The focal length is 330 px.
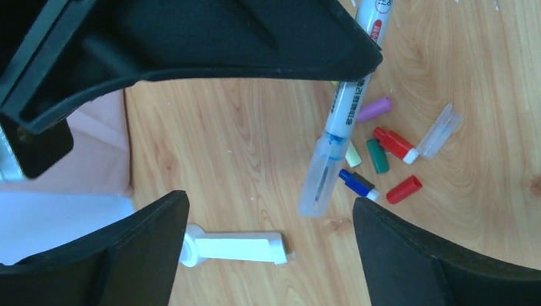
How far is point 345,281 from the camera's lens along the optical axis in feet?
1.150

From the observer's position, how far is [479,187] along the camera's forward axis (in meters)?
0.251

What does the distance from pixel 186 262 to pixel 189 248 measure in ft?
0.086

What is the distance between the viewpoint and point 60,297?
0.060 m

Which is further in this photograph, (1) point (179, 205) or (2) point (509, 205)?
(2) point (509, 205)

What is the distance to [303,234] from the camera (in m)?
0.372

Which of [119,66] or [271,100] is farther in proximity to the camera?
[271,100]

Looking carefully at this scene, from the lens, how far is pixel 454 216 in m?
0.267

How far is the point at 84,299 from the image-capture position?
0.224 feet

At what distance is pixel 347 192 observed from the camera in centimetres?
32.3

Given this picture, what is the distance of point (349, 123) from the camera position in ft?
0.430

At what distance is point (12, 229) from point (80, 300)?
1.831 ft

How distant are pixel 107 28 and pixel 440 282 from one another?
0.115 m

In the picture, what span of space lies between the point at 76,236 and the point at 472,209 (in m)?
0.579

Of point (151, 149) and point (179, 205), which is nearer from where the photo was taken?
point (179, 205)

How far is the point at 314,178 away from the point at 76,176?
48.5cm

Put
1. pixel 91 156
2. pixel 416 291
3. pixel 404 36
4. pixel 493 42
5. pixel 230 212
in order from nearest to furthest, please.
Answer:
pixel 416 291 → pixel 493 42 → pixel 404 36 → pixel 230 212 → pixel 91 156

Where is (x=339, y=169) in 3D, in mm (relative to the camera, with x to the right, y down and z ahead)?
(29, 7, 140)

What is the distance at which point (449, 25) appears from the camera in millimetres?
238

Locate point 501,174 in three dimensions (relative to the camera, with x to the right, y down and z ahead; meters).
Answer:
(0.170, 0.016, 0.240)

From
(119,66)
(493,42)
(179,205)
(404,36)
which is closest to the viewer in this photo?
(119,66)

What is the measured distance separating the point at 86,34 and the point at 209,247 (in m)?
0.391

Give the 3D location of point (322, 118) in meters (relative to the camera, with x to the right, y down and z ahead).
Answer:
(0.051, -0.033, 0.321)
